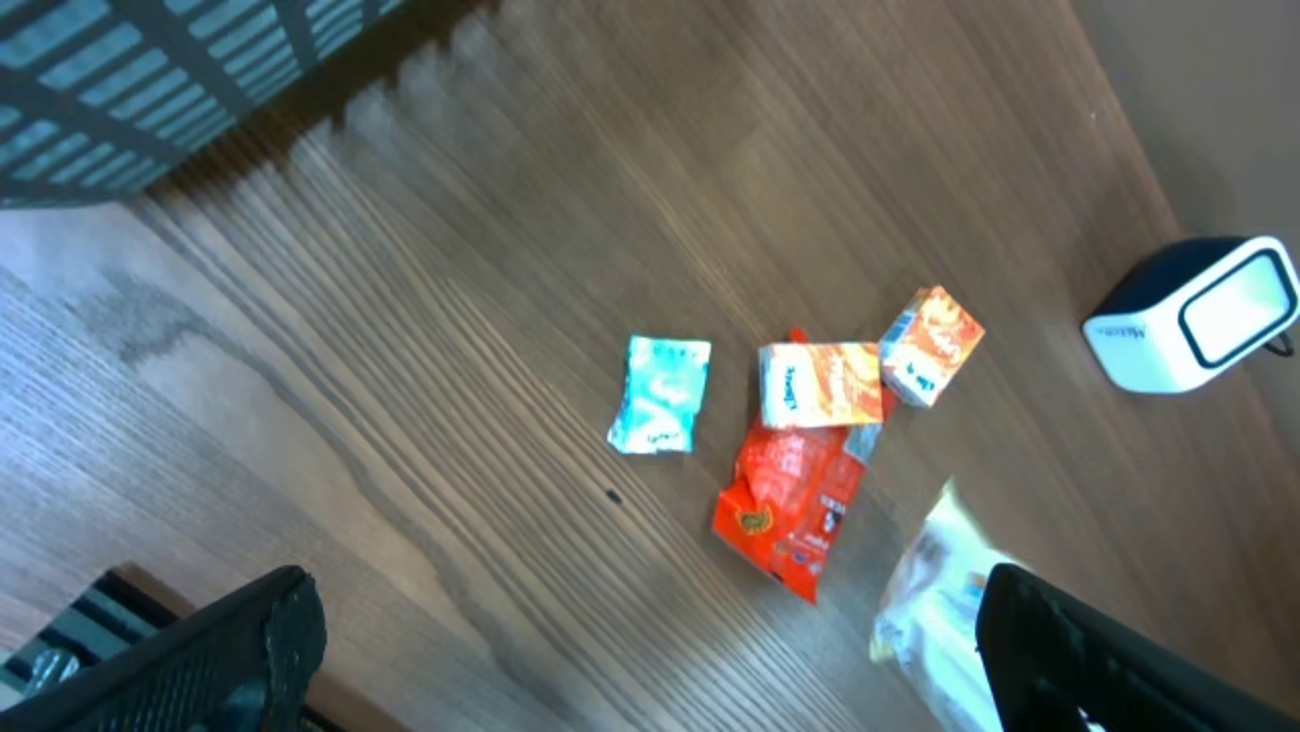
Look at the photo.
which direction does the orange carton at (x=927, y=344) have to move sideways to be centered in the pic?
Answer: left
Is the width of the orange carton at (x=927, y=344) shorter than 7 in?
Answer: Yes.
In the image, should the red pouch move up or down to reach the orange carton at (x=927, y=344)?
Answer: up
